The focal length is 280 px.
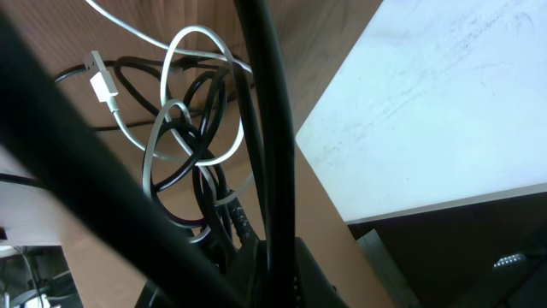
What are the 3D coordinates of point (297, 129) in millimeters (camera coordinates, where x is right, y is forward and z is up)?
(78, 973, 86)

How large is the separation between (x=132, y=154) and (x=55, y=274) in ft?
12.44

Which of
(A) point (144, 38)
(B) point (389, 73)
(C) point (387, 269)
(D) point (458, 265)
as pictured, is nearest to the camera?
(A) point (144, 38)

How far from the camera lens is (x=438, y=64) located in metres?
0.42

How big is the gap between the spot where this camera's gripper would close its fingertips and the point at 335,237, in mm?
920

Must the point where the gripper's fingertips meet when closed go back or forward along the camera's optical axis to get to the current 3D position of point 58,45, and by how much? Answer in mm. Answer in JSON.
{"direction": "forward", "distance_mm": 146}

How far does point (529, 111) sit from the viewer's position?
34.2 centimetres

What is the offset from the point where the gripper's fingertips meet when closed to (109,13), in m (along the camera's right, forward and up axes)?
(-0.142, 0.141, 0.155)

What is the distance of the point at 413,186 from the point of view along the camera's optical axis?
59.4cm

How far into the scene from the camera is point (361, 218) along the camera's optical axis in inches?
33.88

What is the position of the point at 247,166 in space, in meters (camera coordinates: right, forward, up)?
(-0.100, 0.990, -0.043)

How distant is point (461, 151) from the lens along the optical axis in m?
0.45

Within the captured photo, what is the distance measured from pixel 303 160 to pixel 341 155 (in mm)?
245

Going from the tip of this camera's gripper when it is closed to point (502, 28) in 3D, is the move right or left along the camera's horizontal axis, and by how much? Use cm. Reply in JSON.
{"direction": "right", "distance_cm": 27.2}

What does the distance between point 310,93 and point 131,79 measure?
45.1cm

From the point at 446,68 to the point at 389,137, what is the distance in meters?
0.20

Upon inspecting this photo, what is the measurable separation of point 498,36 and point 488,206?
27.8cm

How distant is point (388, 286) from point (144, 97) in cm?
94.9

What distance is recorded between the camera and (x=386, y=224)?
848 mm

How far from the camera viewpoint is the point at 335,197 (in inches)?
37.83

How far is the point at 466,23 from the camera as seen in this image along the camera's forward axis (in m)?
0.36

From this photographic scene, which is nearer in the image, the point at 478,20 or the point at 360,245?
the point at 478,20

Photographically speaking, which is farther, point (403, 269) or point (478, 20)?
point (403, 269)

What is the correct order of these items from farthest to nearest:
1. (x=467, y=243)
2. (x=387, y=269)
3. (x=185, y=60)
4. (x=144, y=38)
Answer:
1. (x=387, y=269)
2. (x=467, y=243)
3. (x=185, y=60)
4. (x=144, y=38)

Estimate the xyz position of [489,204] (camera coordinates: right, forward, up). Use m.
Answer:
(0.356, 0.457, -0.083)

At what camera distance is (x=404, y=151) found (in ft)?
1.87

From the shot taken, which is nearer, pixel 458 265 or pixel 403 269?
pixel 458 265
